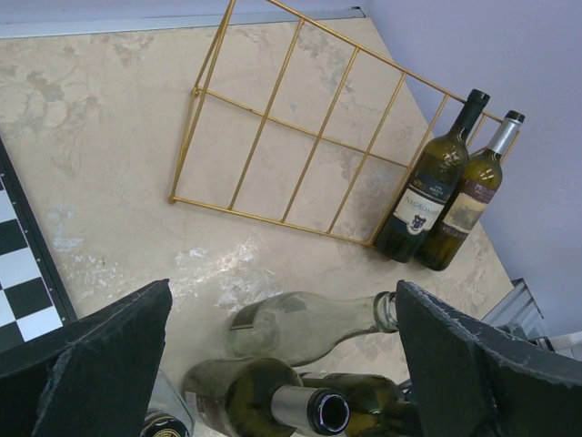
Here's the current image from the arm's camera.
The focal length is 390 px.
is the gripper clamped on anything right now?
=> no, its fingers are wide open
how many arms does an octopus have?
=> an octopus has eight arms.
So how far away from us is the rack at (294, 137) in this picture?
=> Approx. 688 millimeters.
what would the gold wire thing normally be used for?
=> holding or storing things like bottles
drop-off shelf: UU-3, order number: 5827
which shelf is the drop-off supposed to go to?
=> UU-3
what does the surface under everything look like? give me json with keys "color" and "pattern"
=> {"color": "beige", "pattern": "mottled, stone-like"}
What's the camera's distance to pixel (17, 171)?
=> Approx. 474 millimeters.
